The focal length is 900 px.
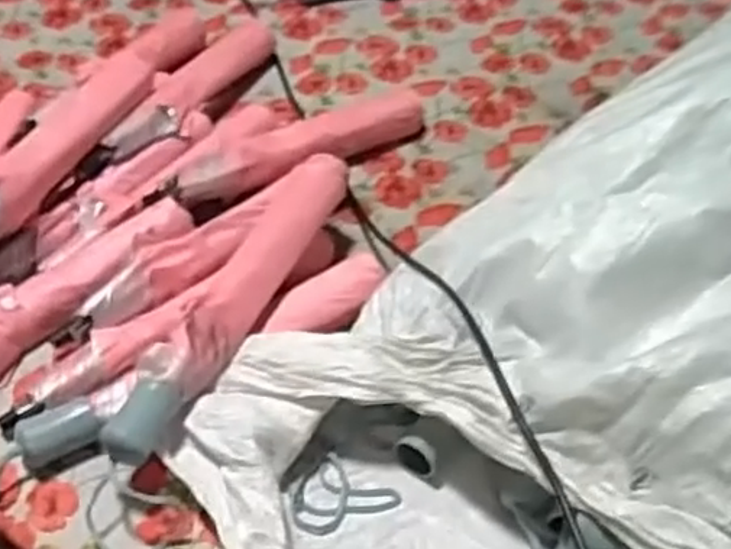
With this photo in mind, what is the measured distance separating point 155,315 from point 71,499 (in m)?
0.168

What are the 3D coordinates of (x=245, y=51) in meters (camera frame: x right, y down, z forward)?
(-0.137, -0.251, 1.028)

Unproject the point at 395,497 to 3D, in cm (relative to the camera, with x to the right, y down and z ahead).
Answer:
(2.3, 16.8, 67.3)

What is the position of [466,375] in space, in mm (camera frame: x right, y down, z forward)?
(73, 74, 661)

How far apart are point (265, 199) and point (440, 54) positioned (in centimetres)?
39.8

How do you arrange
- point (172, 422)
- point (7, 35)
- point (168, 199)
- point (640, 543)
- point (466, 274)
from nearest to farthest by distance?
point (640, 543) < point (172, 422) < point (466, 274) < point (168, 199) < point (7, 35)

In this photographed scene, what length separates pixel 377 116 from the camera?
0.955m

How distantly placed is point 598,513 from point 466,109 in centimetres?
56.3

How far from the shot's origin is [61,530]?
62.5 centimetres

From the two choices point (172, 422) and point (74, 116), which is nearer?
point (172, 422)

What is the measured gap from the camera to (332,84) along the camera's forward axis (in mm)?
1042

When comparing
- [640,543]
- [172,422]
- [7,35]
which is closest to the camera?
[640,543]

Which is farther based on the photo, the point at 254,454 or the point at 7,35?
the point at 7,35

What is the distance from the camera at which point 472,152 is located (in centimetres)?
97.7

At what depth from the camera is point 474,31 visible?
113.6 cm

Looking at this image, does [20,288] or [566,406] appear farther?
[20,288]

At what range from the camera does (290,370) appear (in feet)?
2.214

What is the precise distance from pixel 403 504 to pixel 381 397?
0.283ft

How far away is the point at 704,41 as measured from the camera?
769 millimetres

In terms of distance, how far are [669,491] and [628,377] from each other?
8.0 cm

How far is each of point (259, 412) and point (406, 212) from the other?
326 mm

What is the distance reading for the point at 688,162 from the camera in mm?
698

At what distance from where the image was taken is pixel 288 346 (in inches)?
27.46
